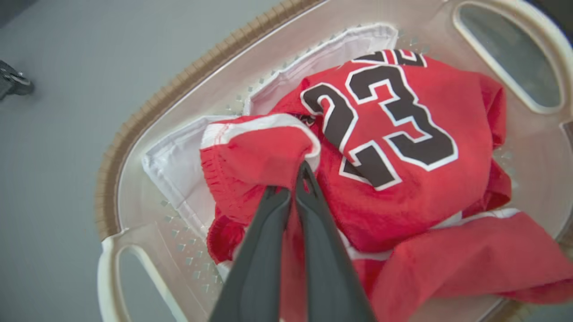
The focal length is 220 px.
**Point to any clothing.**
(366,210)

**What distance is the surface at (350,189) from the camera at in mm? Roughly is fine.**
135

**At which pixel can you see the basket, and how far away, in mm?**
(201,84), 153 mm

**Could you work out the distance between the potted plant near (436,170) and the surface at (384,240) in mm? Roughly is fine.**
Not in the image.

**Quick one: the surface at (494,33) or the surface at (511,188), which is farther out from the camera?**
surface at (511,188)

